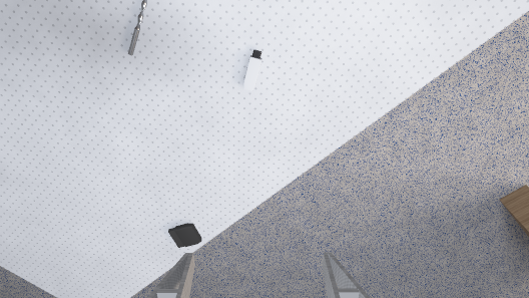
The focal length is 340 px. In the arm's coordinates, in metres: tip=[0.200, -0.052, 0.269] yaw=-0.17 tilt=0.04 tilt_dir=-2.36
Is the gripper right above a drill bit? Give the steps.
Drill bit: pixel (137, 27)
Spot straight below the gripper: (264, 71)
Error right in the image: about -0.118 m
Error up in the image: about 0.045 m
Image right, in the arm's axes = (cos(yaw), sin(yaw)) = (cos(-0.17), sin(-0.17)) = (0.986, -0.169)
Image up, in the arm's axes = (-sin(yaw), cos(yaw)) = (0.169, 0.986)
Move = error right * image right + error up * image up = -0.118 * (0.986, -0.169) + 0.045 * (0.169, 0.986) = (-0.109, 0.064) m
Goal = tip + move = (0.200, -0.052) + (-0.109, 0.064) = (0.091, 0.012) m
Distance to move = sqrt((-0.109)^2 + 0.064^2) = 0.126 m
Lined up (within 0.02 m)? 0.126 >= 0.02, so no
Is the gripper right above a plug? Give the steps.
Plug: pixel (252, 70)
Spot straight below the gripper: (264, 71)
Error right in the image: about -0.011 m
Error up in the image: about 0.003 m
Image right, in the arm's axes = (cos(yaw), sin(yaw)) = (cos(-0.17), sin(-0.17)) = (0.986, -0.169)
Image up, in the arm's axes = (-sin(yaw), cos(yaw)) = (0.169, 0.986)
Move = error right * image right + error up * image up = -0.011 * (0.986, -0.169) + 0.003 * (0.169, 0.986) = (-0.010, 0.005) m
Goal = tip + move = (0.200, -0.052) + (-0.010, 0.005) = (0.190, -0.047) m
Distance to move = sqrt((-0.010)^2 + 0.005^2) = 0.011 m
Lined up (within 0.02 m)? 0.011 < 0.02, so yes
